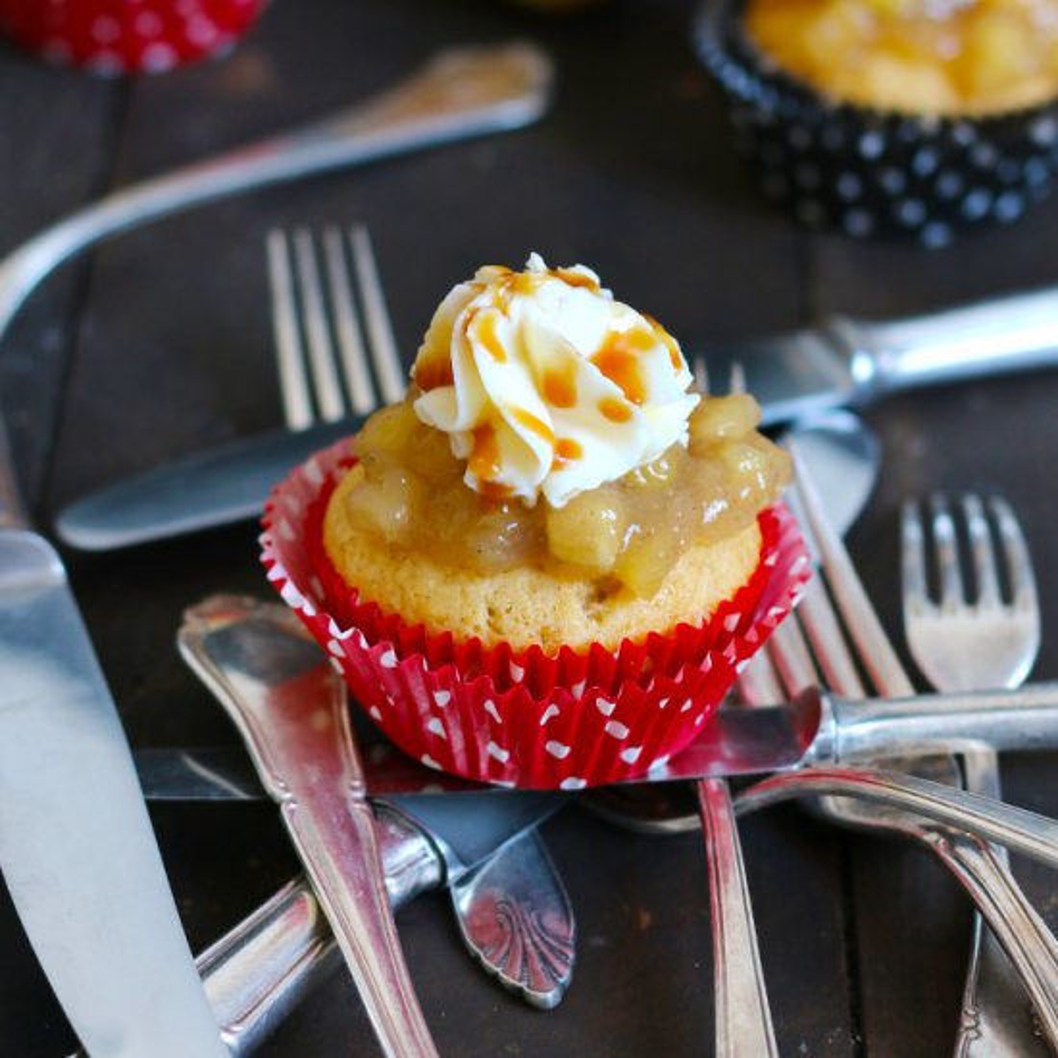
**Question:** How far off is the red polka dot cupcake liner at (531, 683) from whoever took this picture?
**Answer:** 31.3cm

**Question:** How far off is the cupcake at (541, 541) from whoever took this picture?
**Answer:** 30.8cm

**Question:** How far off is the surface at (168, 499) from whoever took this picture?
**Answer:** 36.5cm

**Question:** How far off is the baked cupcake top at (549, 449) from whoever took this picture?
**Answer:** 29.9cm

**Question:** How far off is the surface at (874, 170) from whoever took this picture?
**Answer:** 43.1cm

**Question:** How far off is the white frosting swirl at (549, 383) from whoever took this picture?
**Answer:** 30.4cm

